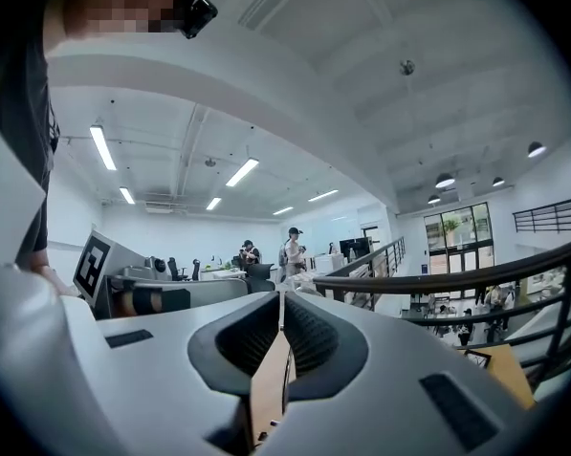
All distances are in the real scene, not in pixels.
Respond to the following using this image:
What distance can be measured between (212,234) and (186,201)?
1779 millimetres

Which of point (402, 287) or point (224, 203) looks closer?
point (402, 287)

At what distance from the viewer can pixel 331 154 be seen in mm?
1444

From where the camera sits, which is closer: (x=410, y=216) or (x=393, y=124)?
(x=393, y=124)

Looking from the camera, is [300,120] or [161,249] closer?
[300,120]

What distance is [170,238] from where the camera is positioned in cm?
493.6

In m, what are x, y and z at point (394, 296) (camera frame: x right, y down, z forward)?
(2.012, 1.285, 2.160)

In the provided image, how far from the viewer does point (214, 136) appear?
104.72 inches

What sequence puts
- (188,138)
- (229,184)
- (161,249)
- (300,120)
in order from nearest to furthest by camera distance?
1. (300,120)
2. (188,138)
3. (229,184)
4. (161,249)

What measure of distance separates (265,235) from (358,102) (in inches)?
247.98

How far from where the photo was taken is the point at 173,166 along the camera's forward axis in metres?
3.122

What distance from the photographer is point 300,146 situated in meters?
1.279

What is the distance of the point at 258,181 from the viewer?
510.9 cm

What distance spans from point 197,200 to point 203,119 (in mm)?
4259

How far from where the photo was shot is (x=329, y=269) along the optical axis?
211.3cm

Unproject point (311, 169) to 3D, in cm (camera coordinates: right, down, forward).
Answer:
(86.0, -194.6, 456.6)

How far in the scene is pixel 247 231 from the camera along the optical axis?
680.3 cm

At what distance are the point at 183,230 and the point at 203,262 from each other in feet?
5.121

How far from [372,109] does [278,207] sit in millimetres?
5393

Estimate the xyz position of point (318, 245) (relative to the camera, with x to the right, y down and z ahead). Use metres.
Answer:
(1.338, 0.712, 5.845)

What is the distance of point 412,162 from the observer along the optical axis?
3835 millimetres

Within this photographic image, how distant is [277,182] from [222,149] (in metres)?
2.521

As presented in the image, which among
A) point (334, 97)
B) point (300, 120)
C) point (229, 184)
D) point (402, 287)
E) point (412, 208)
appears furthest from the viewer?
point (412, 208)
